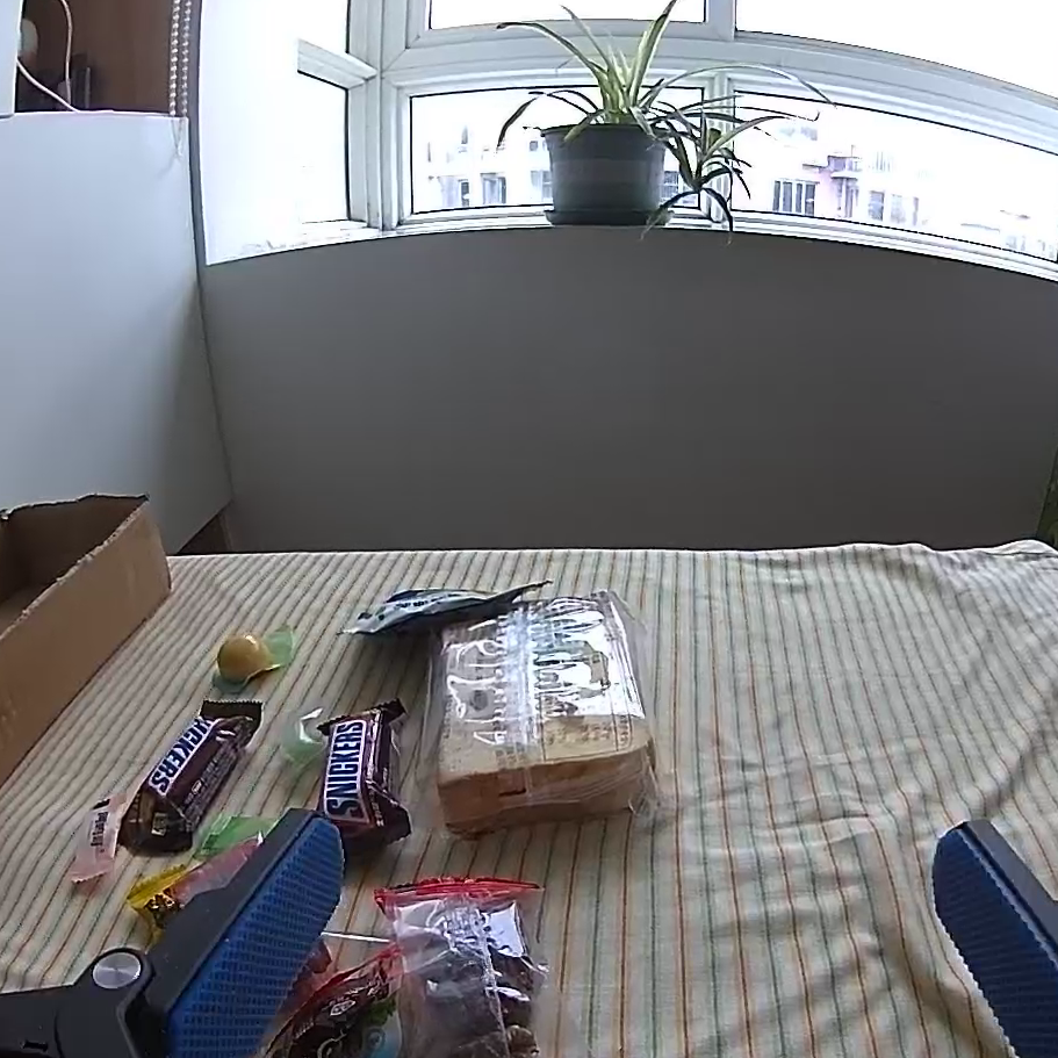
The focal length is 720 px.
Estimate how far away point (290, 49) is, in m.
0.733
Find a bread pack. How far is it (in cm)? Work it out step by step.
Pixel: (541, 703)
Edges: (441, 726), (643, 696)
Apparent size = √((643 - 441)² + (726 - 696)²) = 204 px
Actual size ≈ 7.5 cm
Distance = focal length × actual size / apparent size = 720 × 7.5 / 204 = 26.5 cm
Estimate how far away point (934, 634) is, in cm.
36.3
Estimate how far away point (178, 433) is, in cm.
70.1
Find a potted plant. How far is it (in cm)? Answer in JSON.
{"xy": [612, 152], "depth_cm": 65.4}
